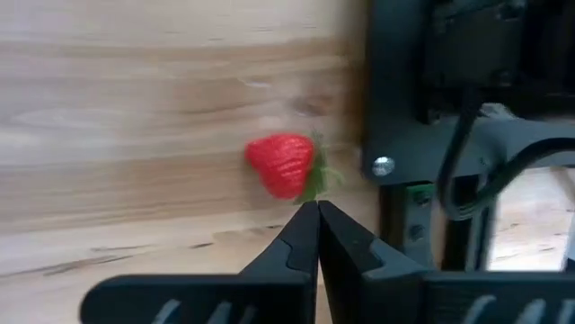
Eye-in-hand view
the red strawberry aperture needed: 0.029 metres
the red strawberry camera distance: 0.137 metres
